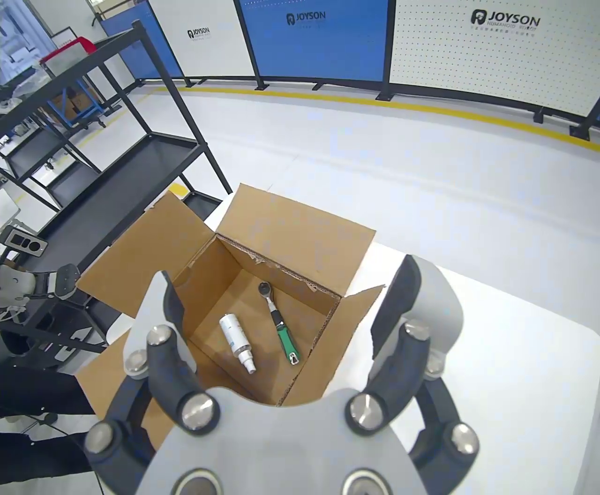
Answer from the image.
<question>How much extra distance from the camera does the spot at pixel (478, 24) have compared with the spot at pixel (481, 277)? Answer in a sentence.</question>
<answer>The offset in depth of the spot at pixel (478, 24) relative to the spot at pixel (481, 277) is 27 cm.</answer>
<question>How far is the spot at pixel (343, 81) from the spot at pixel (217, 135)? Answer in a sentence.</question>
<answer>Measured point to point, the spot at pixel (343, 81) and the spot at pixel (217, 135) are 136 cm apart.</answer>
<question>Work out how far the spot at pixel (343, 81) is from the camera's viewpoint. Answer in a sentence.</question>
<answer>The depth of the spot at pixel (343, 81) is 212 cm.</answer>
